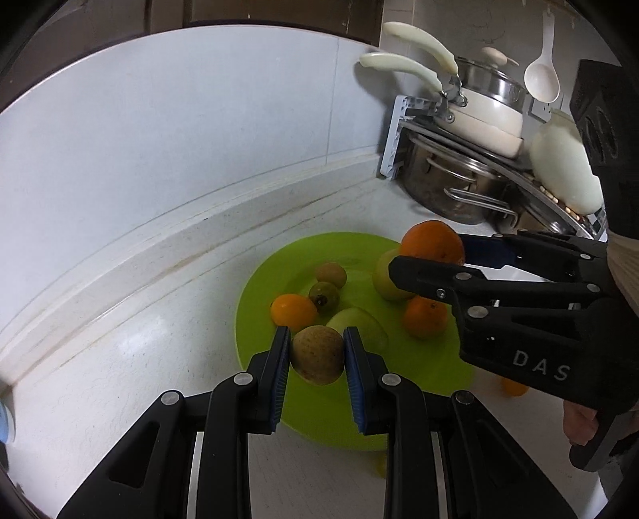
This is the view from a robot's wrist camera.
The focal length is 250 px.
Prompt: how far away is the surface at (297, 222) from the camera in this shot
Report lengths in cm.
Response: 32.2 centimeters.

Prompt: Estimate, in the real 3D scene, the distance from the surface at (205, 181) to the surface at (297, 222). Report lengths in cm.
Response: 13.4 centimeters.

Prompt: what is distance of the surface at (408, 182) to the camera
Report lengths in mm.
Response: 391 millimeters.

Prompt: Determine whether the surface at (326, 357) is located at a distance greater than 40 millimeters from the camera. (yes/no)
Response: Yes.

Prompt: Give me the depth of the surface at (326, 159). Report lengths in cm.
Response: 34.5 centimeters.

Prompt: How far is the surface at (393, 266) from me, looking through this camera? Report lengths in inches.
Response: 5.1 inches.

